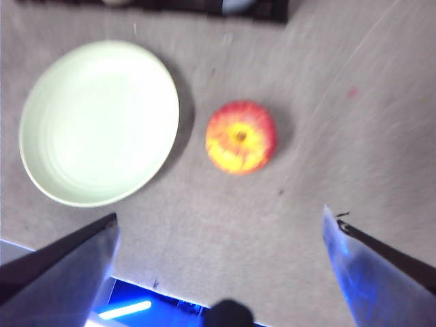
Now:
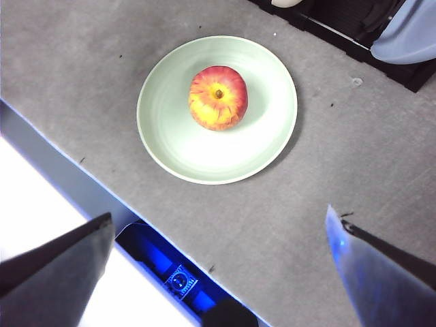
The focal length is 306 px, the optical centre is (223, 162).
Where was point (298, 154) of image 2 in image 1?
[199, 132]
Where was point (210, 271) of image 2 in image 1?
[155, 286]
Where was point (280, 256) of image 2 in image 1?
[217, 240]
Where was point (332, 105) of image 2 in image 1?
[213, 70]
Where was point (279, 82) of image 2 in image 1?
[153, 70]
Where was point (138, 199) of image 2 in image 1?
hidden
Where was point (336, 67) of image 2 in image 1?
[204, 32]
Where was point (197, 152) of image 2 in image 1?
[101, 173]
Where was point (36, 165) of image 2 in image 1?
out of view
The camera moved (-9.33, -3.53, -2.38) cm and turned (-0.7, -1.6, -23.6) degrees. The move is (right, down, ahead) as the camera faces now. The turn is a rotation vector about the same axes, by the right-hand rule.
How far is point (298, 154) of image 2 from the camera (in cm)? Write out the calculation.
Match in image 1: (199, 132)
Lens distortion: small
Corrected for the turn = (199, 132) rotated by (0.7, 1.6, 23.6) degrees = (222, 123)
Disparity in x = 222 - 298 = -76 px
Pixels from centre = 222 - 223 = -1 px
Depth = (focal length * move right - pixels from centre * move ahead) / disparity = (306 * (-9.33) - (-1) * (-2.38)) / (-76) = (-2854.98 - 2.38) / (-76) = -2857.36 / (-76) = 37.6 cm
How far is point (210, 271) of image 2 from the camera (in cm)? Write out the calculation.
Match in image 1: (155, 286)
Lens distortion: small
Corrected for the turn = (155, 286) rotated by (0.7, 1.6, 23.6) degrees = (121, 245)
Disparity in x = 121 - 210 = -89 px
Pixels from centre = 121 - 223 = -102 px
Depth = (focal length * move right - pixels from centre * move ahead) / disparity = (306 * (-9.33) - (-102) * (-2.38)) / (-89) = (-2854.98 - 242.76) / (-89) = -3097.74 / (-89) = 34.8 cm
